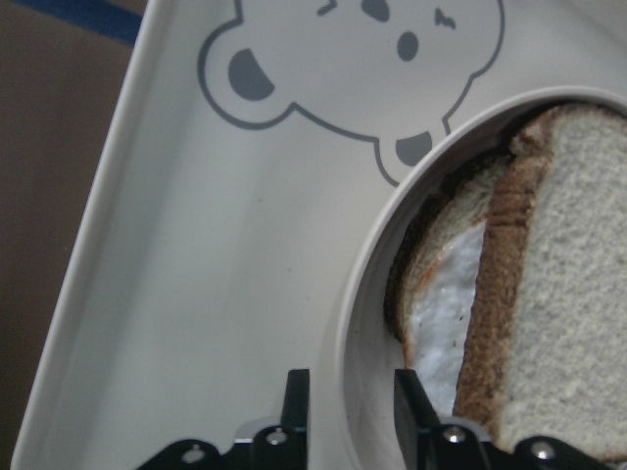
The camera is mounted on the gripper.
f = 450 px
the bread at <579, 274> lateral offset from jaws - Right by 10 cm.
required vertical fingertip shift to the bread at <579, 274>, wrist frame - Up by 4 cm.
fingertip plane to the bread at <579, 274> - 4 cm.
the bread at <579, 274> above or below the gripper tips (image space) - Above.
